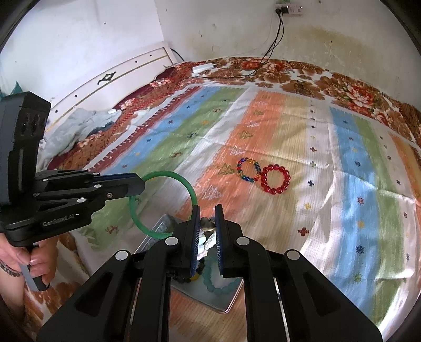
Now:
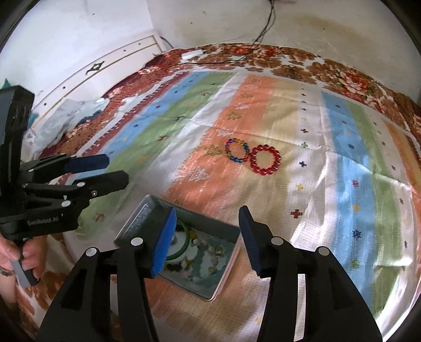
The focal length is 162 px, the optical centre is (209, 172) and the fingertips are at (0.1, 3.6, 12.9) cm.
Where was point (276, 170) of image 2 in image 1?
[285, 189]
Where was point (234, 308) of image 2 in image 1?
[243, 320]
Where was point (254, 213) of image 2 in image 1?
[263, 231]
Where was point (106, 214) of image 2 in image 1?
[120, 227]
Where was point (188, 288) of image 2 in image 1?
[201, 300]
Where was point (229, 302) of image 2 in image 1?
[238, 313]
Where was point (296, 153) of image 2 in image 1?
[305, 172]
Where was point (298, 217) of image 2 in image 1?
[305, 235]
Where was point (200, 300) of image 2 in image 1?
[212, 311]
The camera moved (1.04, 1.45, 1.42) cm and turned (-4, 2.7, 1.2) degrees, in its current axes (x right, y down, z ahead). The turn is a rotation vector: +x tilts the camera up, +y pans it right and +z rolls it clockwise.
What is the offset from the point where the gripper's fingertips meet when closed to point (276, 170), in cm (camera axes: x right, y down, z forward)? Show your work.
In image 1: (285, 189)
Lens distortion: small
Corrected for the turn = (285, 189) rotated by (4, -2.7, -1.2) degrees = (276, 176)
Parallax in y = 176 - 170 = 6 px, too small to triangulate
Depth ~ 29.2 cm
Right of the camera ~ 12.8 cm
Down from the camera ~ -0.4 cm
Offset = (right, down, depth) - fingertips = (12.8, -0.4, 29.2) - (0.1, 3.6, 12.9) = (12.7, -4.0, 16.3) cm
Is that point where the fingertips would close? no
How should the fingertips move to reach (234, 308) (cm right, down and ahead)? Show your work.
In image 1: (243, 320)
Lens distortion: too large to triangulate
Depth ~ 15.2 cm
Right of the camera ~ 3.2 cm
Down from the camera ~ 17.7 cm
Offset = (right, down, depth) - fingertips = (3.2, 17.7, 15.2) - (0.1, 3.6, 12.9) = (3.1, 14.1, 2.3) cm
Is that point where the fingertips would close? no
